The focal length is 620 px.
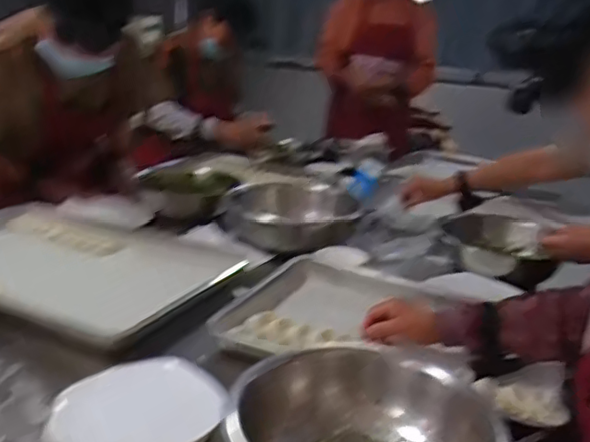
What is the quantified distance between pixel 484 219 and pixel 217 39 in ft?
4.356

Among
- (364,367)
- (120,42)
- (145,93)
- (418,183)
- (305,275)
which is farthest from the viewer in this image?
(145,93)

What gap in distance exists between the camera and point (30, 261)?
128.8 cm

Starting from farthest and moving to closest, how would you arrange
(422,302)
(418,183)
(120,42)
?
1. (418,183)
2. (120,42)
3. (422,302)

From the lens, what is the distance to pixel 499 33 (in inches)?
28.89

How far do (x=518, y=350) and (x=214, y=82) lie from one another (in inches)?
70.44

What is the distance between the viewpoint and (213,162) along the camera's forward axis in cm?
202.1

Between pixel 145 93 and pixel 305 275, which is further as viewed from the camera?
pixel 145 93

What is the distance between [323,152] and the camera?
2382 millimetres

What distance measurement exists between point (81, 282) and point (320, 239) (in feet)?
1.653

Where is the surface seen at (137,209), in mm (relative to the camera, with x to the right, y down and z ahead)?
(-389, -27, 1520)

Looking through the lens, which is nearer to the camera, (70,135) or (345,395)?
(345,395)

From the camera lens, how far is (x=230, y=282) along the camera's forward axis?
124.3cm

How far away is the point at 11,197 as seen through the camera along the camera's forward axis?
146.1 cm

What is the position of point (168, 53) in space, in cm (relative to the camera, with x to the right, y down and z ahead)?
(-45.1, -59.8, 219.5)

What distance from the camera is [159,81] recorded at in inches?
87.24

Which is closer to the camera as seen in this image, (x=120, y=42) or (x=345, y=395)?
(x=345, y=395)

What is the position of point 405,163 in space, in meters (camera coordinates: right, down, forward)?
(0.448, -0.232, 2.501)

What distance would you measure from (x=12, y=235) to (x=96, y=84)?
381 millimetres

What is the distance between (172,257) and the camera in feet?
4.175

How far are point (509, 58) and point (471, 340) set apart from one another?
1.344 ft

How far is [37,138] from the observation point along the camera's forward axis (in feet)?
4.655

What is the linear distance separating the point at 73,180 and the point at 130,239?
0.292m
